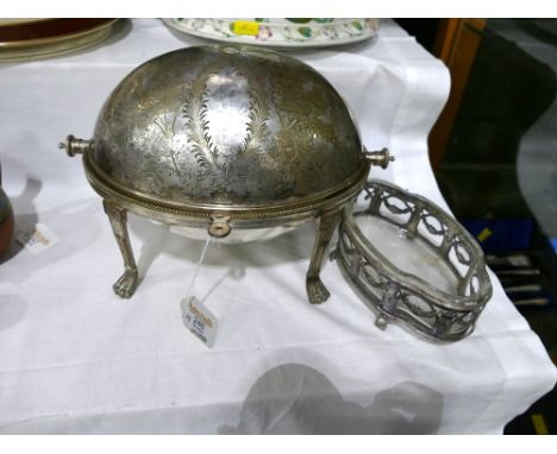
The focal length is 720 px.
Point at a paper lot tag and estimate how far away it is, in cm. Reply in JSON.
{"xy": [37, 238], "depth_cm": 89.5}
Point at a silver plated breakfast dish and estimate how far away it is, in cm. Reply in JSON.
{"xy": [225, 150], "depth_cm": 68.6}
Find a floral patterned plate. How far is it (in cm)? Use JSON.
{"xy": [280, 30], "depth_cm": 91.0}
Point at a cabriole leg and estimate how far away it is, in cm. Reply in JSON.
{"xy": [125, 250], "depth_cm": 79.4}
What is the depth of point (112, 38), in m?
0.973
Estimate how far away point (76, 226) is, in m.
0.926
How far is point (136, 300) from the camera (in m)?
0.829
